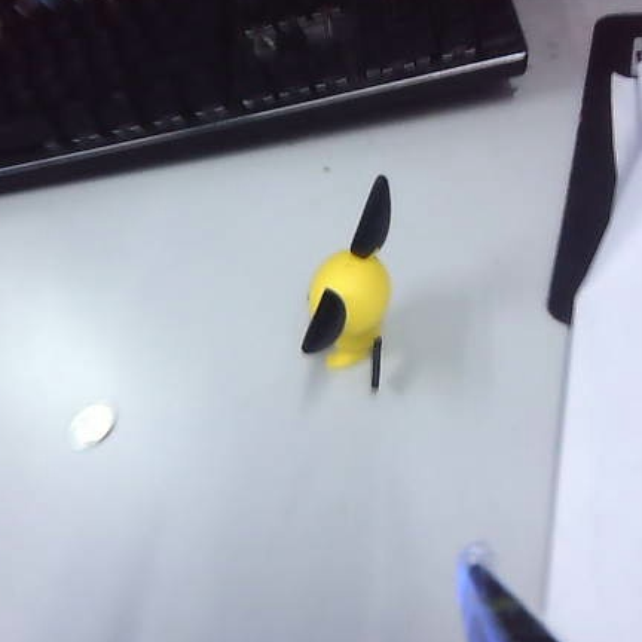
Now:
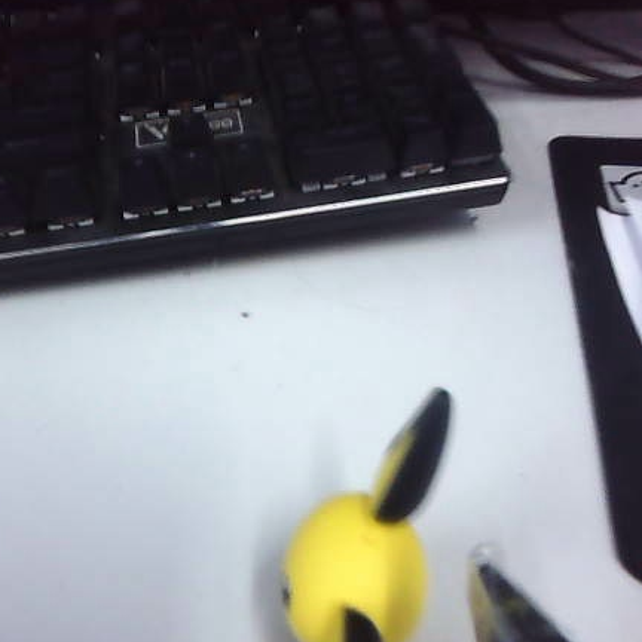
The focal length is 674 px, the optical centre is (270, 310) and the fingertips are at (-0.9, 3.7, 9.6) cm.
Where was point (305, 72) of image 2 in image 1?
out of view
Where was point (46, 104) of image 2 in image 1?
[195, 27]
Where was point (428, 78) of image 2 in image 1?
out of view
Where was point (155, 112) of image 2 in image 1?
[269, 25]
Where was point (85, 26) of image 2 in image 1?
out of view
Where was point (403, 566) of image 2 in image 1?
[370, 279]
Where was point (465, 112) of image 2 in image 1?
[494, 2]
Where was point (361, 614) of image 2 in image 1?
[334, 291]
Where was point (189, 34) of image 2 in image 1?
out of view
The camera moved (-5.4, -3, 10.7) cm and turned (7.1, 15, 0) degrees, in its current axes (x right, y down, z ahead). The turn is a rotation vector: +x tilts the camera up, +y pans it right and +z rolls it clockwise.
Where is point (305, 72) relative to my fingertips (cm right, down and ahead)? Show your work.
Same point in image 1: out of view, so can't triangulate
Depth by eye ≈ 27.0 cm
Right of the camera = (x − centre x) × depth ÷ focal length = (305 − 270) × 27.0 ÷ 674 = 1.4 cm
Down from the camera = (y − centre y) × depth ÷ focal length = (72 − 310) × 27.0 ÷ 674 = -9.5 cm
Offset = (right, down, depth) − fingertips = (1.4, -9.5, 27.0) − (-0.9, 3.7, 9.6) = (2.3, -13.2, 17.4) cm
Between the fingers? no
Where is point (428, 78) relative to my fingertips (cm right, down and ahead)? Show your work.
Same point in image 1: out of view, so can't triangulate
Depth by eye ≈ 26.2 cm
Right of the camera = (x − centre x) × depth ÷ focal length = (428 − 270) × 26.2 ÷ 674 = 6.1 cm
Down from the camera = (y − centre y) × depth ÷ focal length = (78 − 310) × 26.2 ÷ 674 = -9.0 cm
Offset = (right, down, depth) − fingertips = (6.1, -9.0, 26.2) − (-0.9, 3.7, 9.6) = (7.0, -12.7, 16.6) cm
Between the fingers? no
